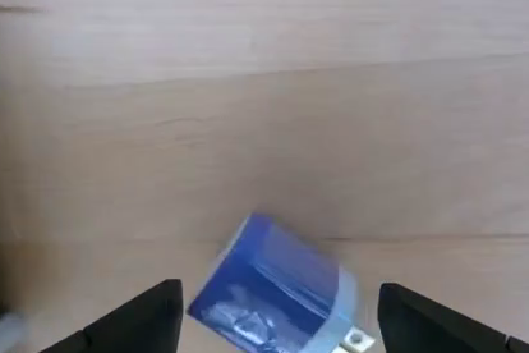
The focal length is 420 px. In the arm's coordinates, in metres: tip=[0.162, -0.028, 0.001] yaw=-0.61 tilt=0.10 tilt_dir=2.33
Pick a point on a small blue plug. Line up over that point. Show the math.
Small blue plug: pixel (271, 297)
Spot straight below the gripper: (278, 298)
Gap right in the picture ≈ -0.001 m
Gap up in the picture ≈ 0.007 m
Picture right, in the arm's axes = (cos(yaw), sin(yaw)) = (cos(-0.61), sin(-0.61)) = (0.820, -0.573)
Picture up, in the arm's axes = (-sin(yaw), cos(yaw)) = (0.573, 0.820)
Move = gap right · picture right + gap up · picture up = -0.001 · (0.820, -0.573) + 0.007 · (0.573, 0.820) = (0.003, 0.006) m
Target = tip + move = (0.162, -0.028) + (0.003, 0.006) = (0.165, -0.022) m
Length of the move = √(0.003² + 0.006²) = 0.007 m
Lined up already (within 0.02 m)? 0.007 < 0.02, so yes
